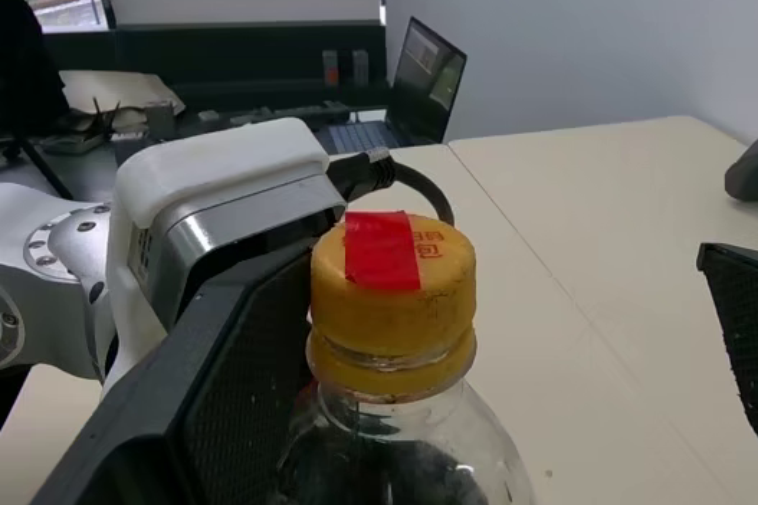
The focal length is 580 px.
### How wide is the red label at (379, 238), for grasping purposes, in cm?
1.1 cm

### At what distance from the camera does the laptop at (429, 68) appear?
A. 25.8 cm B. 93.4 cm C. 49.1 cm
B

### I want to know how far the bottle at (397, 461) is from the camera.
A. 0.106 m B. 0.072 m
A

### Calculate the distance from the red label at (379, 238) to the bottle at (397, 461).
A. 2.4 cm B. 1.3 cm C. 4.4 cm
C

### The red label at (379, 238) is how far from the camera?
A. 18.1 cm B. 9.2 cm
B

